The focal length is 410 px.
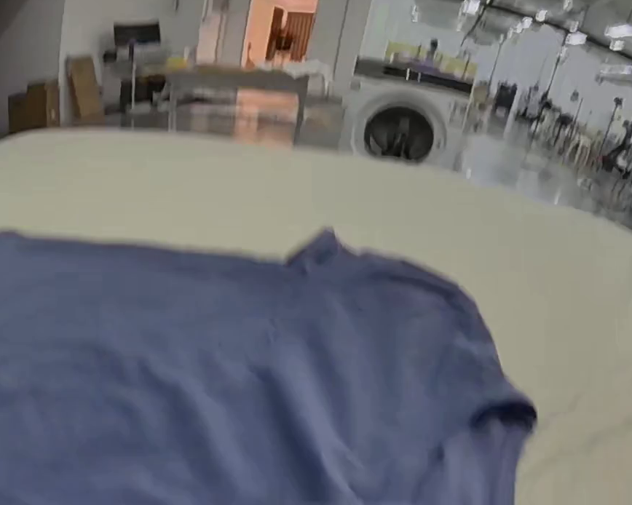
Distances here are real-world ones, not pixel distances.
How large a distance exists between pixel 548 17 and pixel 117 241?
8.188m

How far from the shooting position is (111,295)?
0.397 m

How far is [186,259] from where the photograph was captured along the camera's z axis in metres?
0.460

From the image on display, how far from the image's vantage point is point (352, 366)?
0.314 metres

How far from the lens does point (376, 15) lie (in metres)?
6.278

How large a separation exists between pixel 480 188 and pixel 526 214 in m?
0.136

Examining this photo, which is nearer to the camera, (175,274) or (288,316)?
(288,316)

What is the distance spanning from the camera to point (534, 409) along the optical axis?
0.864 feet

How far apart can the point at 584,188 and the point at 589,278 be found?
4.932m

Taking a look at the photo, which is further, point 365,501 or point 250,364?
point 250,364

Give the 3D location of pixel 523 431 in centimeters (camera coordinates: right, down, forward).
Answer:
(15.2, 13.0, 25.6)

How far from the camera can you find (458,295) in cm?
39.0

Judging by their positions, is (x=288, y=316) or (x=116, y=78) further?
(x=116, y=78)

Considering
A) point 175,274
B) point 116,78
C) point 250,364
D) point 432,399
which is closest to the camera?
point 432,399

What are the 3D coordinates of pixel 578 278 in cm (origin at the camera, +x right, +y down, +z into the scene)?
(39.1, 2.2, 53.9)

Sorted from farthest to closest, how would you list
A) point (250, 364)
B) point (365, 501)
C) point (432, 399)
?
point (250, 364), point (432, 399), point (365, 501)

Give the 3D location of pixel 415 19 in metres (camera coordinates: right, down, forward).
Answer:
(1.447, -4.277, 6.736)

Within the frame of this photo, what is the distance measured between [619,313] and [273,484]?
20.06 inches

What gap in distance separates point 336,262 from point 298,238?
11.7 centimetres

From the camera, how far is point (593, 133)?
6431mm

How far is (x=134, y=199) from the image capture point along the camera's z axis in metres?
0.631

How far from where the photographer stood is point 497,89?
6767mm

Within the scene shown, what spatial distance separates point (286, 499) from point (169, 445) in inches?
3.60
